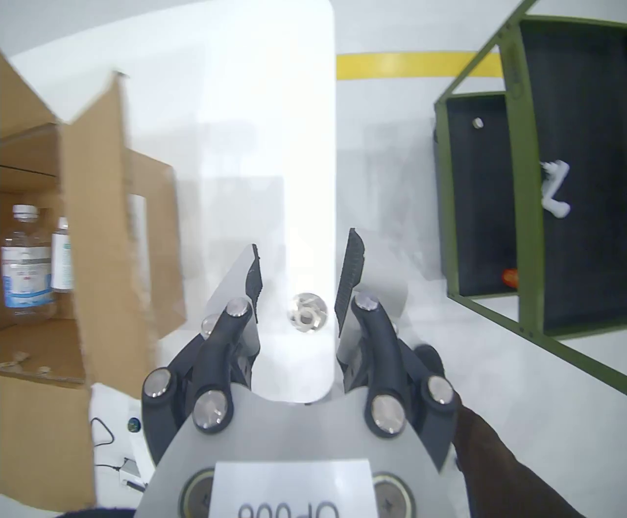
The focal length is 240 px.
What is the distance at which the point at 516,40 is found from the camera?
39.7 centimetres

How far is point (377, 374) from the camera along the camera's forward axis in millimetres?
64

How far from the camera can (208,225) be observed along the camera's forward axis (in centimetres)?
34.1

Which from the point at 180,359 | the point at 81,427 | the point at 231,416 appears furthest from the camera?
the point at 81,427

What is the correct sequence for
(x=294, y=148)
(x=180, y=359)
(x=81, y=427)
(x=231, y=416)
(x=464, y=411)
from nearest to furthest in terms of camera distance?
(x=231, y=416), (x=180, y=359), (x=81, y=427), (x=294, y=148), (x=464, y=411)

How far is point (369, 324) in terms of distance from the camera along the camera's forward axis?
77mm

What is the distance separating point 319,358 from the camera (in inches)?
13.39

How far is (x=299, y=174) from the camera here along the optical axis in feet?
1.05

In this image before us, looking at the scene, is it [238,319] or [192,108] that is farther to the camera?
[192,108]

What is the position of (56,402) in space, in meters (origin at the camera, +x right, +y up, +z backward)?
(-0.228, -0.141, -0.195)

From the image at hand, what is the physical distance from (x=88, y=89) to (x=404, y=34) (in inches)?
41.23

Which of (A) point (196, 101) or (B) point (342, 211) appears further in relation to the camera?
(B) point (342, 211)

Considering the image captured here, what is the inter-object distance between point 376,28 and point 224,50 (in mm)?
871

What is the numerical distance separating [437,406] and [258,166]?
0.32m

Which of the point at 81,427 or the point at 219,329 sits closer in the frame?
the point at 219,329

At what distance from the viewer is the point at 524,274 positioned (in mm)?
464

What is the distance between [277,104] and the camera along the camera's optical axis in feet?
1.03

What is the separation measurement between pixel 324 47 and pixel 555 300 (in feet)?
2.20

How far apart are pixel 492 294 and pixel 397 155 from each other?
1.910 ft

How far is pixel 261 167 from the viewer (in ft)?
1.06

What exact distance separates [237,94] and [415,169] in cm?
75.5

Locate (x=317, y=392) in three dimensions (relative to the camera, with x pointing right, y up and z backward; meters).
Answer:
(0.019, -0.211, -0.345)

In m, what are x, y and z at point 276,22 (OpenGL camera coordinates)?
(-0.039, 0.309, -0.302)
